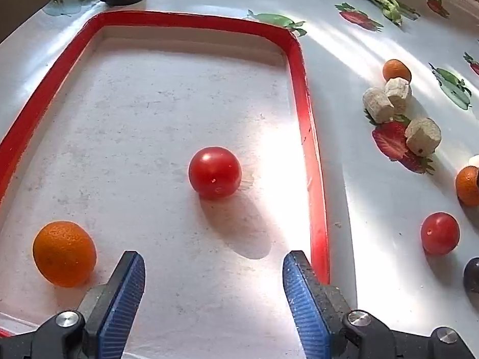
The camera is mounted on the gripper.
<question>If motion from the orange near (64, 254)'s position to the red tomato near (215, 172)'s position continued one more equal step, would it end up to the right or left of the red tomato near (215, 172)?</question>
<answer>right</answer>
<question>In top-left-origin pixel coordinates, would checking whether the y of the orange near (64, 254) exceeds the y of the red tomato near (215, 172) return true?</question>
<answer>yes</answer>
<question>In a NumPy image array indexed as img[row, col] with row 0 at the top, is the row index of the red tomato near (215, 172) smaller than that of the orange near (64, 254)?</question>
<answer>yes</answer>
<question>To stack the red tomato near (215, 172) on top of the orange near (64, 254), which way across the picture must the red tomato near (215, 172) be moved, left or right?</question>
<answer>left</answer>
